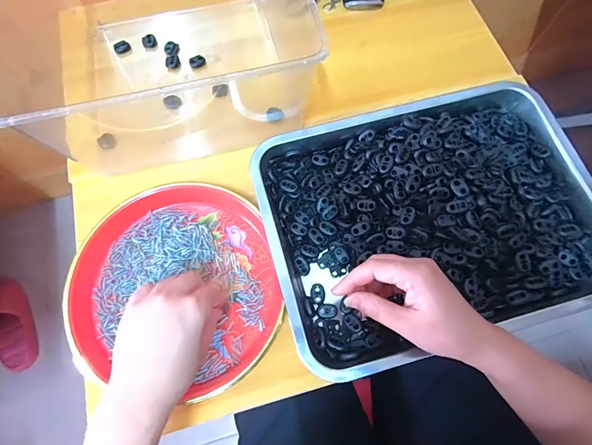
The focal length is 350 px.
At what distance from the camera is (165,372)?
25.6 centimetres

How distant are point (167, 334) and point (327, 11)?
1.718ft

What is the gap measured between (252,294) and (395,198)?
184 mm

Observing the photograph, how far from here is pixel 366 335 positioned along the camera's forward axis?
35.9cm

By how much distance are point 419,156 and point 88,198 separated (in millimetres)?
393

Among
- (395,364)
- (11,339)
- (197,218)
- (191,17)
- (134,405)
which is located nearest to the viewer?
(134,405)

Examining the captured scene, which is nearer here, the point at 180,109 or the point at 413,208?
the point at 413,208

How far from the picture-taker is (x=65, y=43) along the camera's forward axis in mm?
538

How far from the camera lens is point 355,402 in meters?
0.458

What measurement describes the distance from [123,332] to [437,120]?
40.0 centimetres

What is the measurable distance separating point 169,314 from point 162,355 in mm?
31

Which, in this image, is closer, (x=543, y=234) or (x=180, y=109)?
(x=543, y=234)

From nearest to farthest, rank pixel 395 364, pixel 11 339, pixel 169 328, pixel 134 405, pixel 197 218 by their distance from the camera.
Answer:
pixel 134 405 → pixel 169 328 → pixel 395 364 → pixel 197 218 → pixel 11 339

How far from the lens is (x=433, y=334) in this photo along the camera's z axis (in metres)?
0.277

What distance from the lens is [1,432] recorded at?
0.834 m

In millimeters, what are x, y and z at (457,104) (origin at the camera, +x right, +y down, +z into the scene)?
(200, -146, 436)

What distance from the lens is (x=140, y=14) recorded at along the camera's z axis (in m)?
0.566

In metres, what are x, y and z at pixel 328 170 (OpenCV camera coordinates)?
(0.039, -0.061, 0.418)

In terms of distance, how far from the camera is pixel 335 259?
38.9 cm

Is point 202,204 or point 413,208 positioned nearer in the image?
point 413,208

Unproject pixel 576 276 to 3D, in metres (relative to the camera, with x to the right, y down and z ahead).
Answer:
(0.307, 0.059, 0.384)

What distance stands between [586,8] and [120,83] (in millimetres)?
1275

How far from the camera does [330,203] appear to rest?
407mm
